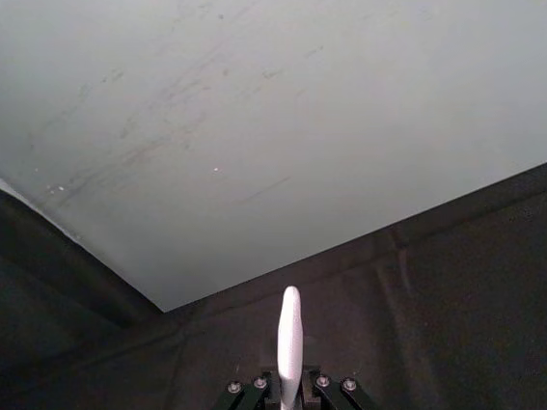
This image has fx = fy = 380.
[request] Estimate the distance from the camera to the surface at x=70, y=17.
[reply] 59.5 cm
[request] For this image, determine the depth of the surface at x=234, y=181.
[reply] 76.3 cm
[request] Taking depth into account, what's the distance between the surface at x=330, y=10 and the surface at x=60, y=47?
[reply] 44.8 cm
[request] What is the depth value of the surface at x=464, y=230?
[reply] 34.7 cm
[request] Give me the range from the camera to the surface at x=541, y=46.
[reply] 57.9 cm
